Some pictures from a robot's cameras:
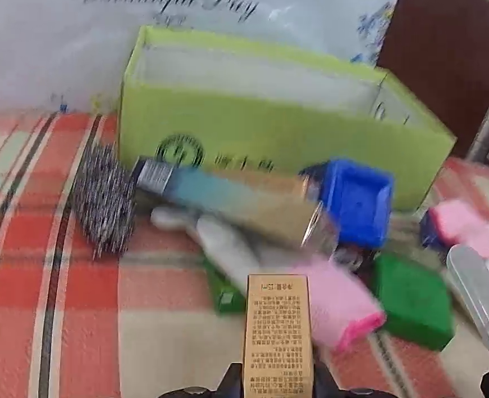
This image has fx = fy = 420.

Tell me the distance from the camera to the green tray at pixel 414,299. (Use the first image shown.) 0.261 metres
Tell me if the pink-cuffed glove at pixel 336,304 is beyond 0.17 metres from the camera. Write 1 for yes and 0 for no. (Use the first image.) 1
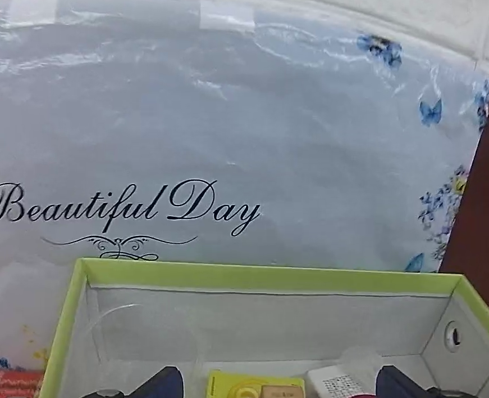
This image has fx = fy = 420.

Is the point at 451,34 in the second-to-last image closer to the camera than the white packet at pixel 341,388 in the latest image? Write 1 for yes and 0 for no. 0
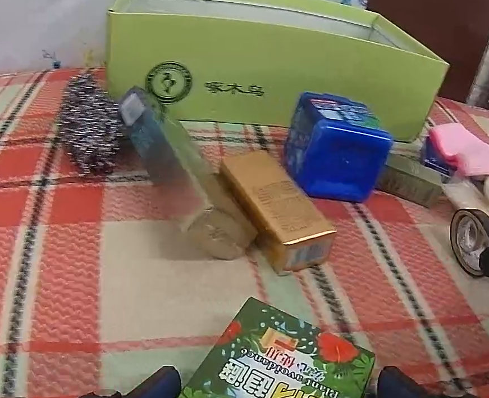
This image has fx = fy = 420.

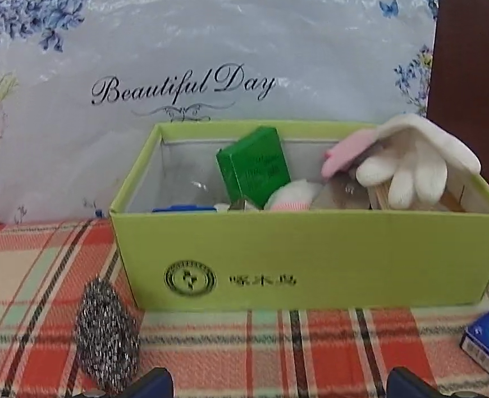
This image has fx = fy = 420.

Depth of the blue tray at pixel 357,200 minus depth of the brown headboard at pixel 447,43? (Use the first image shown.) -0.181 metres
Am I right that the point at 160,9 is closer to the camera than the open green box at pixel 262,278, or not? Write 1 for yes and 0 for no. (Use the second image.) 1
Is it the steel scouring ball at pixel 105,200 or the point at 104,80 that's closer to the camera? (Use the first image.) the steel scouring ball at pixel 105,200
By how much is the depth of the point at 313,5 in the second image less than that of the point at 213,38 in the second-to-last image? 0.051 metres
